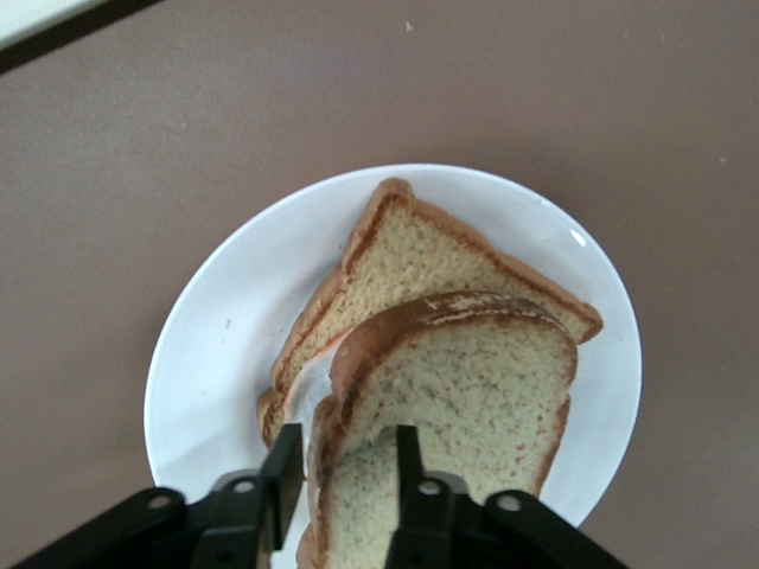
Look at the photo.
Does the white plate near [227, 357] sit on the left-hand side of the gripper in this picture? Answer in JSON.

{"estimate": true}

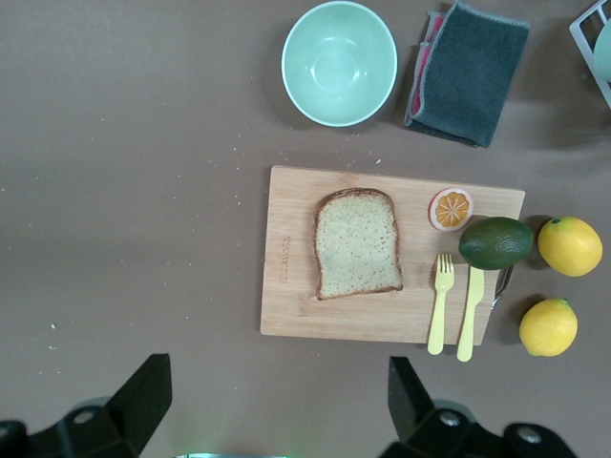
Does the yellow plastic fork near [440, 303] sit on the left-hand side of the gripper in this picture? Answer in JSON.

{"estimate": false}

